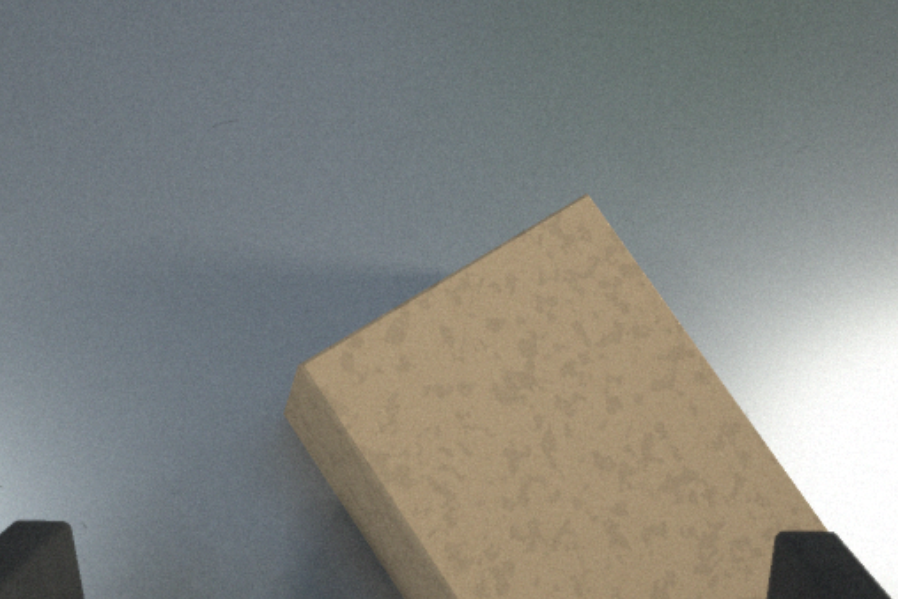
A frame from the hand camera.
[request] Does the TCP fall short of the box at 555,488 after 2.6 in along its heading?
[reply] nope
[request] In this image, how far are the gripper's fingertips from the surface at 351,458? Give it in inches.
[reply] Around 1.4 in, I'd say.
[request] The box left of the gripper?
[reply] nope
[request] So is the surface at 783,419 left of the fingers, or right of them?
[reply] My answer: right.
[request] Report the distance the surface at 783,419 lies ahead of the fingertips along the gripper's heading. Give it in inches.
[reply] About 4.9 in, forward only.
